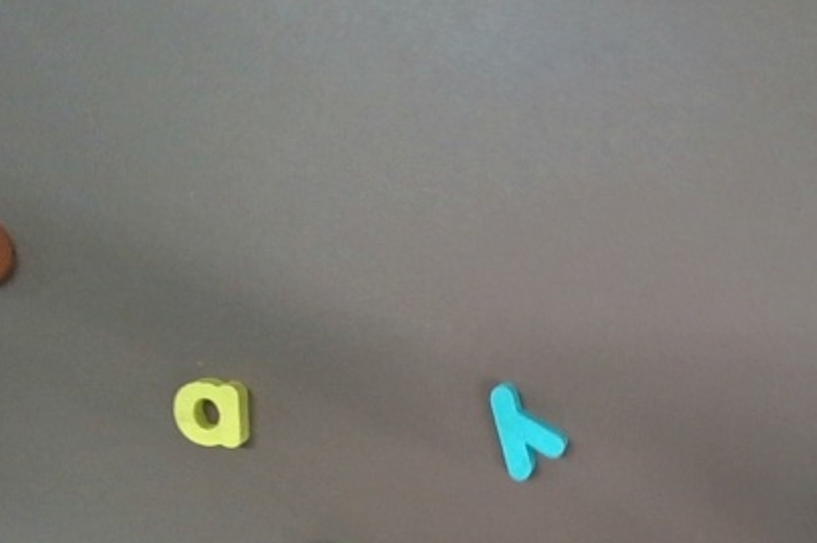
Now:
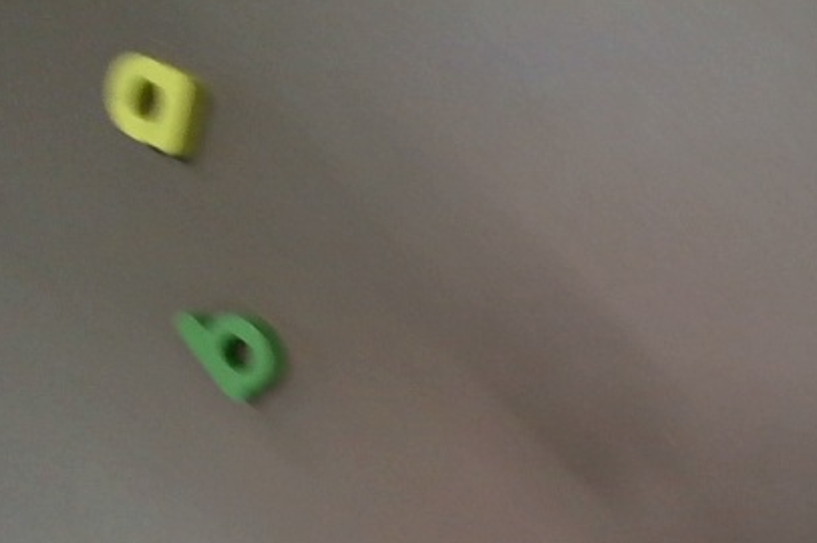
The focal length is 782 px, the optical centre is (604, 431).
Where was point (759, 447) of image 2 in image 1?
[764, 515]
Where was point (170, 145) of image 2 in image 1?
[232, 441]
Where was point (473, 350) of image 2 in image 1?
[523, 515]
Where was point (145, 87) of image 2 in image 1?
[204, 404]
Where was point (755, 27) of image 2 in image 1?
[658, 222]
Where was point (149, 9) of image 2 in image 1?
[183, 343]
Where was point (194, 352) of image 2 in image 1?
out of view
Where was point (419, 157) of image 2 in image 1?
[434, 388]
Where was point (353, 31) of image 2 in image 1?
[351, 312]
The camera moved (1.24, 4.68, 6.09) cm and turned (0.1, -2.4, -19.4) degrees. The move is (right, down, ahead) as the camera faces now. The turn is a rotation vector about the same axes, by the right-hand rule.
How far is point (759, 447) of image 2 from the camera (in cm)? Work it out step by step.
Match in image 1: (764, 515)
Lens distortion: small
Without the rotation = (764, 515) rotated by (-0.1, 2.4, 19.4) degrees = (760, 571)
Shift in y = 571 - 447 = 124 px
Pixels from centre = 571 - 431 = 140 px
Depth = (focal length * move down - pixels from centre * move ahead) / shift = (782 * 4.68 - 140 * 6.09) / 124 = (3659.76 - 852.6) / 124 = 2807.16 / 124 = 22.6 cm
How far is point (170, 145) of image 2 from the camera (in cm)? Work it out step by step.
Match in image 1: (232, 441)
Lens distortion: small
Without the rotation = (232, 441) rotated by (-0.1, 2.4, 19.4) degrees = (288, 326)
Shift in y = 326 - 145 = 181 px
Pixels from centre = 326 - 431 = -105 px
Depth = (focal length * move down - pixels from centre * move ahead) / shift = (782 * 4.68 - (-105) * 6.09) / 181 = (3659.76 - (-639.45)) / 181 = 4299.21 / 181 = 23.8 cm
